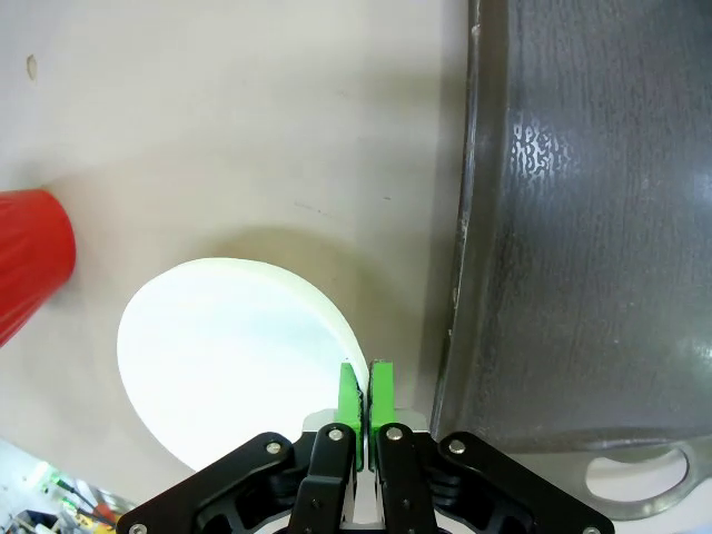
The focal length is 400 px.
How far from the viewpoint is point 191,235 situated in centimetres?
17.9

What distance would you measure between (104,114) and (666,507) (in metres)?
0.39

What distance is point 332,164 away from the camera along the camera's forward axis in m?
0.16

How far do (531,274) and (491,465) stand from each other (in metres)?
0.10

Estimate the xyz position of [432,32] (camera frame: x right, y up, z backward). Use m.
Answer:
(0.029, 0.094, -0.135)

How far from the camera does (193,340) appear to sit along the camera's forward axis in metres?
0.16

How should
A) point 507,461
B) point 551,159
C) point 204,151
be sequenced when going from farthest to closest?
point 204,151 > point 551,159 > point 507,461

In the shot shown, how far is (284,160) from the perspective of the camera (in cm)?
16.1

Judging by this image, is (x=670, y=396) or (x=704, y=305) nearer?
(x=704, y=305)

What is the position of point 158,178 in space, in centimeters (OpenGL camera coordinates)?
(-9.3, 4.5, -17.1)

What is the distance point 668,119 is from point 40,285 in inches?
12.18

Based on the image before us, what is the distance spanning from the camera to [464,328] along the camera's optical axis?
17.5 cm

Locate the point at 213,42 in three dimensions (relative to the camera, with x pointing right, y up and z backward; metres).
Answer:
(-0.061, 0.099, -0.145)

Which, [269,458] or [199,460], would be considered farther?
[199,460]

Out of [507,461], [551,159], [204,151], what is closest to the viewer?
[507,461]

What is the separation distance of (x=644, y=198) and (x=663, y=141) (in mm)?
27

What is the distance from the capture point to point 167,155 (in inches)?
6.54

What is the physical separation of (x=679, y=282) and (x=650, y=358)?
0.142ft

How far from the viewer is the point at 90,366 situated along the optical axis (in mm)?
224

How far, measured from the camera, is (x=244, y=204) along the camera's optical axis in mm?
171

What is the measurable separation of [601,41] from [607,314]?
4.74 inches

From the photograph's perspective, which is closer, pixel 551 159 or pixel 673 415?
pixel 551 159

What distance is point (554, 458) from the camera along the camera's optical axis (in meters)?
0.20
